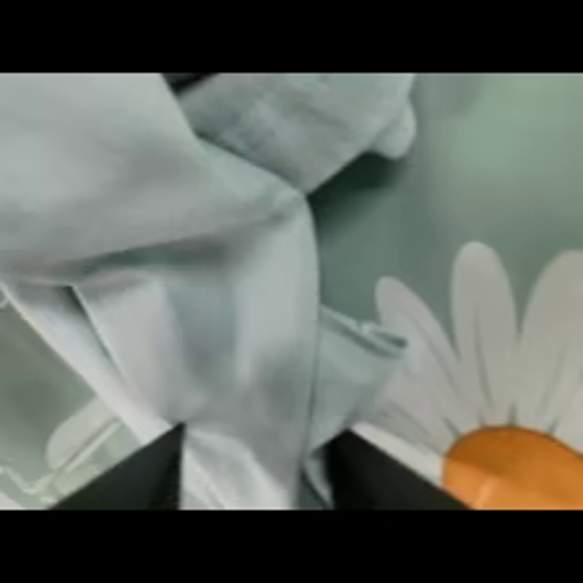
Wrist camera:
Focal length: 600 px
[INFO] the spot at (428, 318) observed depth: 0.133 meters
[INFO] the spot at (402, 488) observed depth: 0.143 meters
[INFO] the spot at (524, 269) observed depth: 0.117 meters
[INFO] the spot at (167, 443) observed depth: 0.169 meters
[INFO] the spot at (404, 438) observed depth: 0.149 meters
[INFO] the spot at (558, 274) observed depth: 0.113 meters
